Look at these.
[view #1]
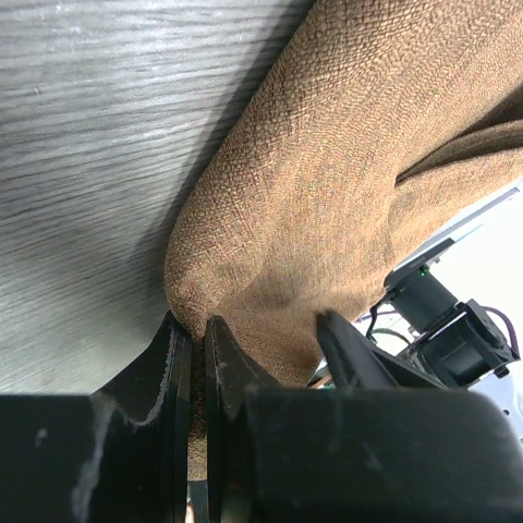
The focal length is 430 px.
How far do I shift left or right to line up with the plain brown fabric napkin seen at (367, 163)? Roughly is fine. 6 cm to the right
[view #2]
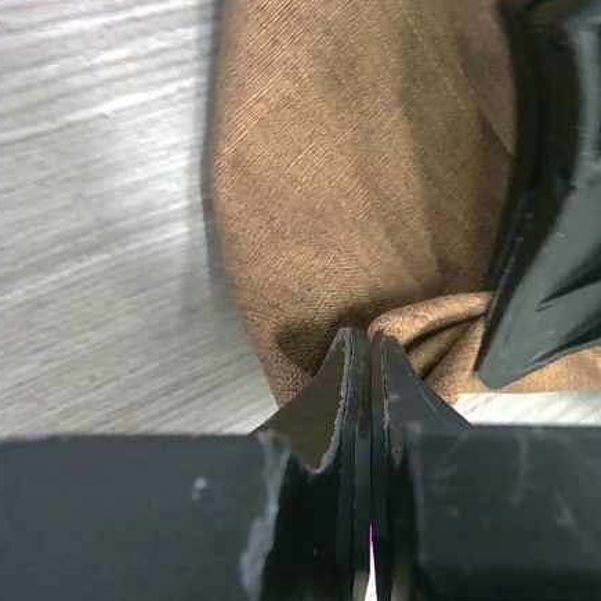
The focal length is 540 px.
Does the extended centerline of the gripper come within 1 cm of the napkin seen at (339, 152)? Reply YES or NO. NO
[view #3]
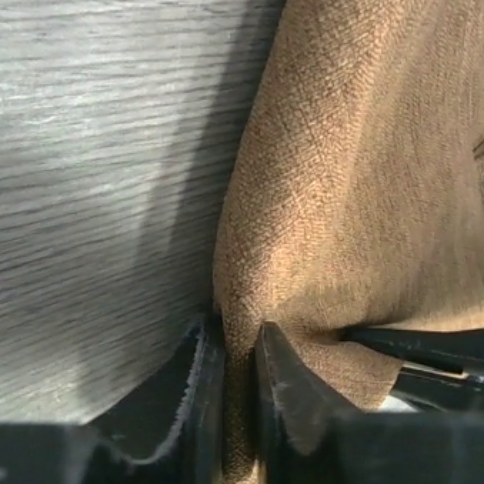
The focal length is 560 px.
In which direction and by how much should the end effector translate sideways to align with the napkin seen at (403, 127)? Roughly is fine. 5 cm to the right
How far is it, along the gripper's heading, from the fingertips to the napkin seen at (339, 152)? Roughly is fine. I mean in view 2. ~6 cm
